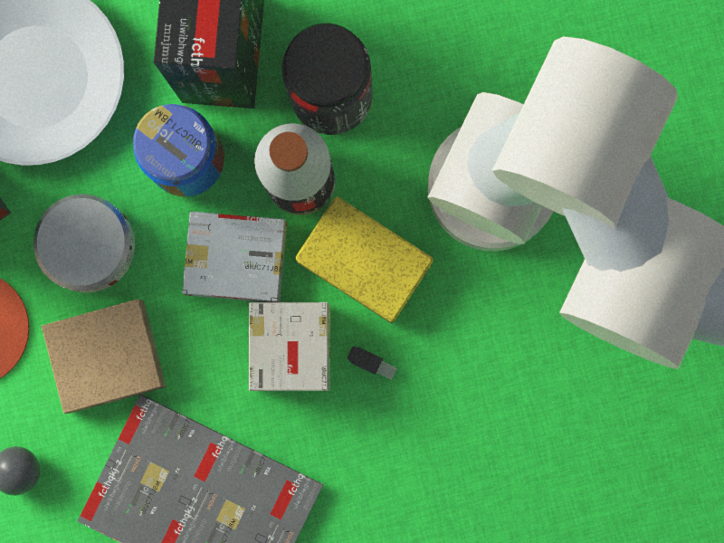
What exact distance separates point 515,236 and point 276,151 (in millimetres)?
205

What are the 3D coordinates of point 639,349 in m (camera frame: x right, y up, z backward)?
(0.186, -0.053, -1.040)

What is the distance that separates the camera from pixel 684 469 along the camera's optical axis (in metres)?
1.363

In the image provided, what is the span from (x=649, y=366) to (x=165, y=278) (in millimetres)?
437

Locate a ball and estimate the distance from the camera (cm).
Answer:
(18, 471), 133.2 cm

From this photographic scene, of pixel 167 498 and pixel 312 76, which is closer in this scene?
pixel 312 76

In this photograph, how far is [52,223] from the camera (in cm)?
135.6

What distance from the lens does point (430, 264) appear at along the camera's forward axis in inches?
53.09

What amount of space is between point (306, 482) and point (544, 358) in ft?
0.776

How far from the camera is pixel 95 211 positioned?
1.356 metres

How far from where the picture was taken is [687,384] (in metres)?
1.369

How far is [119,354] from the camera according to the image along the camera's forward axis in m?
1.351

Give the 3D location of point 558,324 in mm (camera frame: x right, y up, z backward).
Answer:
(175, -47, -1375)

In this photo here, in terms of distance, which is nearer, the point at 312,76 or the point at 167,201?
the point at 312,76

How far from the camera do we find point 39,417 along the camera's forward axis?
1.377 metres

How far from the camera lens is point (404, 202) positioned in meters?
1.387

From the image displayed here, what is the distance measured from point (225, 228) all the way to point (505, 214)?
0.266m

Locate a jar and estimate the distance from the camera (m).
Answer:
[178,150], 1.297 m

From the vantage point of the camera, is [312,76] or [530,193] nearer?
[530,193]
